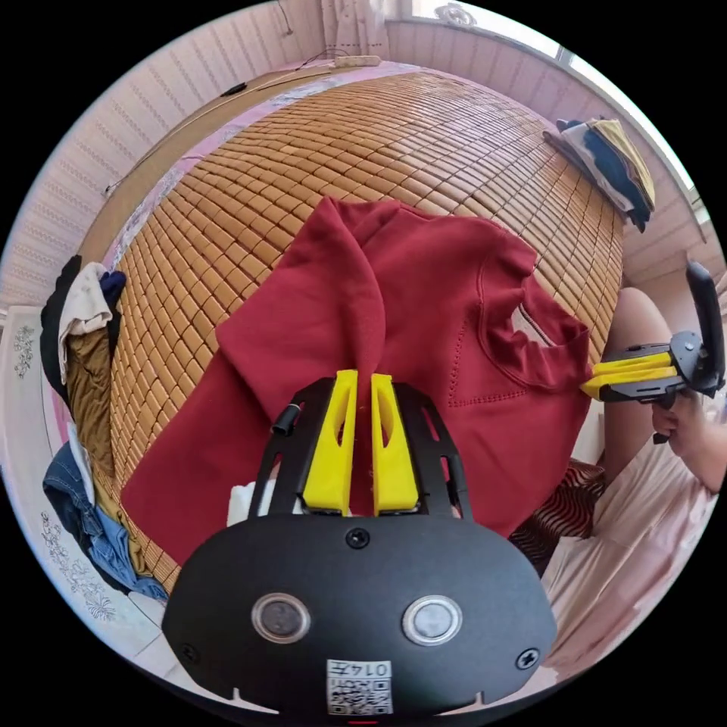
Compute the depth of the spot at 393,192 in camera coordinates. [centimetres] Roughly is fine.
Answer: Looks like 21 centimetres.
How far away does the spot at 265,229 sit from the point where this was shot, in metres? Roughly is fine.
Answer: 0.22 metres or so.
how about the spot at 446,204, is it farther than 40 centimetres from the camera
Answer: No.
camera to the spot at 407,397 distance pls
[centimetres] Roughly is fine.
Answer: Roughly 10 centimetres.
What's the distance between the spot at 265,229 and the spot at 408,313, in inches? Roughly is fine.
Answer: They're about 8 inches apart.
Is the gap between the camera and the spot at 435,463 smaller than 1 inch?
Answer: No.
